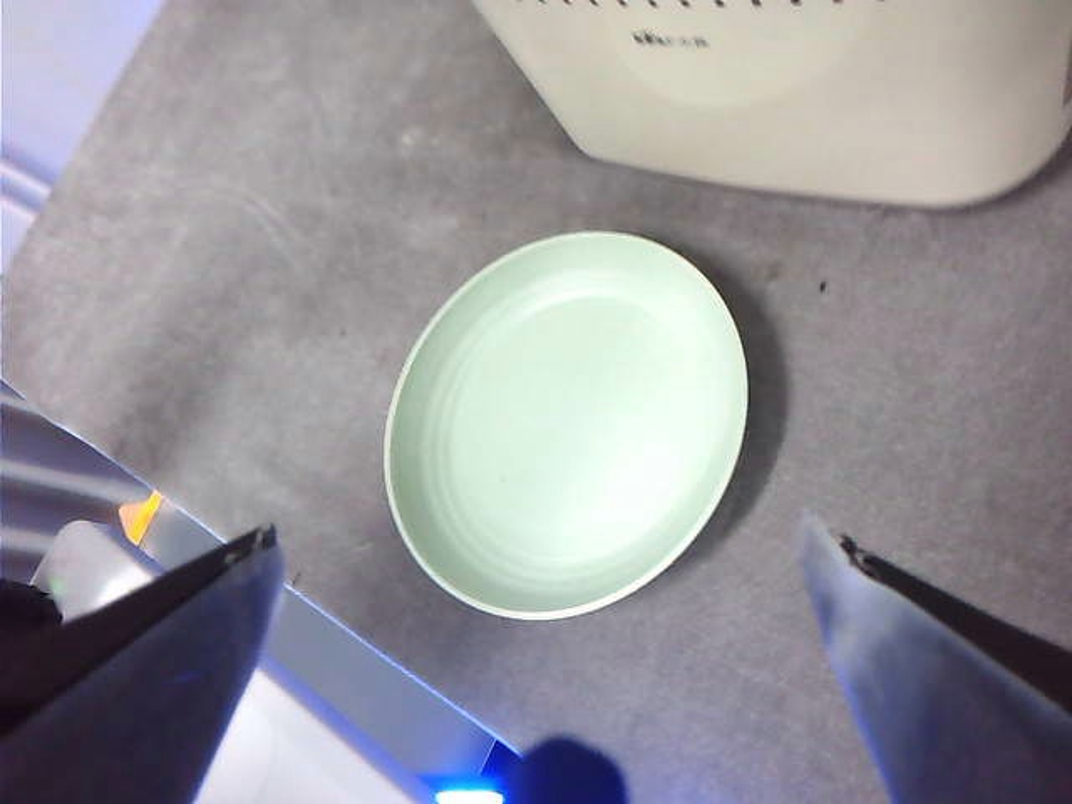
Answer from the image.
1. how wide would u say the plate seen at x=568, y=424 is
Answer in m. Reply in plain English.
To fit around the plate seen at x=568, y=424, the fingers should spread 0.197 meters.
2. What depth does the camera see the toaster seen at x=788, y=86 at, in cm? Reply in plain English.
The estimated depth of the toaster seen at x=788, y=86 from the camera is 28.4 centimeters.
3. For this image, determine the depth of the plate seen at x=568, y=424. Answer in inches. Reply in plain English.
From the viewpoint of this photo, the plate seen at x=568, y=424 is 15.2 inches away.
